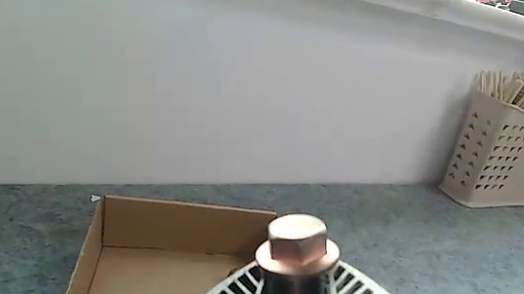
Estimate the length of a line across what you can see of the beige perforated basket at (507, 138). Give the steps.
Actual size ≈ 15.3 cm
Edges: (485, 205), (520, 108)
Size in the image = √((520 - 485)² + (205 - 108)²) = 103 px
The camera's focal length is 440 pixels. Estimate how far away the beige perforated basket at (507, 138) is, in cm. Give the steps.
Distance = focal length · actual size / size in the image = 440 · 15.3 / 103 = 65.4 cm
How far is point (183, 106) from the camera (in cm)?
47.1
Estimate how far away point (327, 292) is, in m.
0.113
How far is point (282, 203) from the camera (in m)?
0.531
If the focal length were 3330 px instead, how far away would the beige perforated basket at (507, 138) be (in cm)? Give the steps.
Distance = focal length · actual size / size in the image = 3330 · 15.3 / 103 = 494.7 cm
